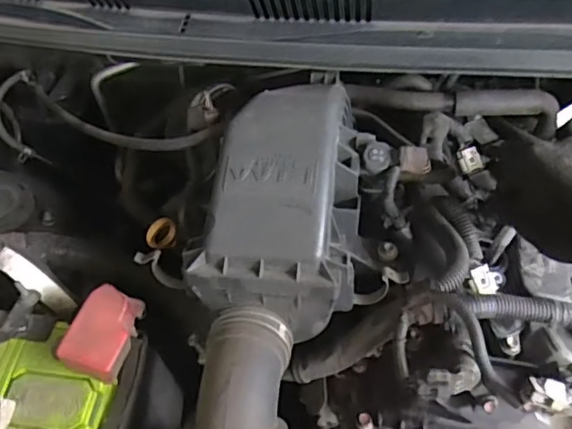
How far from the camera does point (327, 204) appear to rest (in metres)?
0.488

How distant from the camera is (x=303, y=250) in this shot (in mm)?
472

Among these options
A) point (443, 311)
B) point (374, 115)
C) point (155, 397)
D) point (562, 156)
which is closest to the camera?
point (562, 156)

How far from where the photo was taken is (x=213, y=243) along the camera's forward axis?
483 millimetres

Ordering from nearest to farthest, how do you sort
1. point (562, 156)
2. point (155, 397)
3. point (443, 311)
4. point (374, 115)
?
point (562, 156)
point (443, 311)
point (155, 397)
point (374, 115)

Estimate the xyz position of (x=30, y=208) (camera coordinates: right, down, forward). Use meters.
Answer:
(-0.313, -0.007, 0.718)

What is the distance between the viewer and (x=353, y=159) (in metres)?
0.512

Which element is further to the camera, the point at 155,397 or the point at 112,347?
the point at 155,397

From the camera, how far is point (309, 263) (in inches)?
18.55

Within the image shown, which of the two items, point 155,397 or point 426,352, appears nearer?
point 426,352

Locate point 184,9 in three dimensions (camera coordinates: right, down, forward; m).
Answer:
(-0.100, -0.202, 0.578)

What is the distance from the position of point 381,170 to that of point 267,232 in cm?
11.4

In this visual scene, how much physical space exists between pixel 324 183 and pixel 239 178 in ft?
0.235

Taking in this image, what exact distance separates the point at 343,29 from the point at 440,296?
0.259 m

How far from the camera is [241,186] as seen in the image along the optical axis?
49.2 cm

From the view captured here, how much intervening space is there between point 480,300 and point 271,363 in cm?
18.3

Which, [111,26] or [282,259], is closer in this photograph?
[282,259]

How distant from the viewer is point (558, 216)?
0.427 meters

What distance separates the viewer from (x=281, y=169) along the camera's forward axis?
49.3cm

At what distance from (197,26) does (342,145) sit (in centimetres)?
18.7

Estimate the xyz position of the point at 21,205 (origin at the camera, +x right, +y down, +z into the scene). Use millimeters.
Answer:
(-324, -11, 718)

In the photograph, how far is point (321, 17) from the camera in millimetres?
550

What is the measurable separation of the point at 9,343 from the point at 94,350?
98 millimetres
